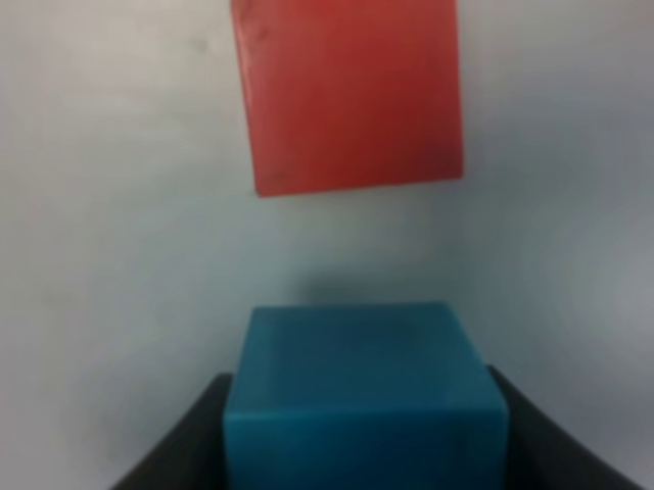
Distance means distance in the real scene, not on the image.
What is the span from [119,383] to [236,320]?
35 mm

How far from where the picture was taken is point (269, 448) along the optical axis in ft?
0.301

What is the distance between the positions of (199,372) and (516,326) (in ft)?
0.284

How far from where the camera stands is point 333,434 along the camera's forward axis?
92mm

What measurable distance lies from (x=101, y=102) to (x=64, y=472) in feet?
0.320

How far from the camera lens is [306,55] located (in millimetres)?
115

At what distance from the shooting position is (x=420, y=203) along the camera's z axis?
15.8 cm

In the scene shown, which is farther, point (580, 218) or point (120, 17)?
point (580, 218)

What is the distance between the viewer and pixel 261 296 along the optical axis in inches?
6.33

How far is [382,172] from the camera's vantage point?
0.121 meters

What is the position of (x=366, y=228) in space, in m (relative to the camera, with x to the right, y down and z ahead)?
(0.011, -0.005, 0.158)

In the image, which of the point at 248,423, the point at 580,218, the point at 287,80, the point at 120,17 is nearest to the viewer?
the point at 248,423

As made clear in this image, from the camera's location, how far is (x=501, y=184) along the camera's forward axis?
161mm

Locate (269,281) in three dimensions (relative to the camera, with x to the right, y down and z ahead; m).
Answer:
(-0.014, 0.008, 0.160)

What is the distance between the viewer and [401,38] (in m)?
0.116

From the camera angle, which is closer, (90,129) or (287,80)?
(287,80)

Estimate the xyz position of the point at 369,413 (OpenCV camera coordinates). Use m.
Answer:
(0.007, 0.024, 0.091)

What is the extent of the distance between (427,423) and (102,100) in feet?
0.351

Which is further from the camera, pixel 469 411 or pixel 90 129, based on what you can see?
pixel 90 129

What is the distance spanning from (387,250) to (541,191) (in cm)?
4.3

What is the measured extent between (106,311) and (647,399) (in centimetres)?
15.3

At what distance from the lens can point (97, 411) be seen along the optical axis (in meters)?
0.163

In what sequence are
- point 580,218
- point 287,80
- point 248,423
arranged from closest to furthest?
point 248,423, point 287,80, point 580,218
